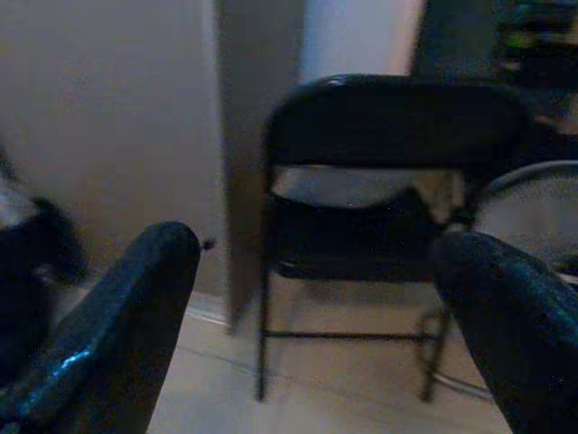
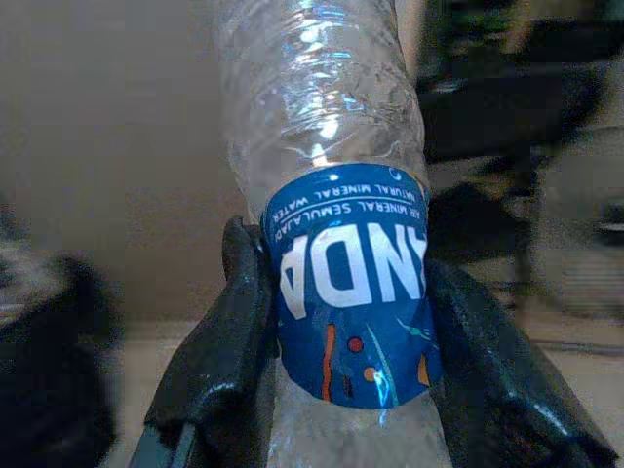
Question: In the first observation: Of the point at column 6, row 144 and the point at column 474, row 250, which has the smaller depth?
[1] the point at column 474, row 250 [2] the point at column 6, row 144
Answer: [1] the point at column 474, row 250

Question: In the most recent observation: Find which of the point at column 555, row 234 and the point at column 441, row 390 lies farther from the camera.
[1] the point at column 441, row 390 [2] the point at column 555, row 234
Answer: [2] the point at column 555, row 234

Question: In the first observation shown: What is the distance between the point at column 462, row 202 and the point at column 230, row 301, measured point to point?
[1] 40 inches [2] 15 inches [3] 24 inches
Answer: [3] 24 inches

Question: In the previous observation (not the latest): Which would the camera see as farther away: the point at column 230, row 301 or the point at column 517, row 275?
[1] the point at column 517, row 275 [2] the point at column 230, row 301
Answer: [2] the point at column 230, row 301

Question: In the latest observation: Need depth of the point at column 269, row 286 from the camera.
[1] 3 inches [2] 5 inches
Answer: [1] 3 inches

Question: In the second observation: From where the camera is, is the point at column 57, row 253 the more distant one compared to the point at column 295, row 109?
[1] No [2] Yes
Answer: [2] Yes

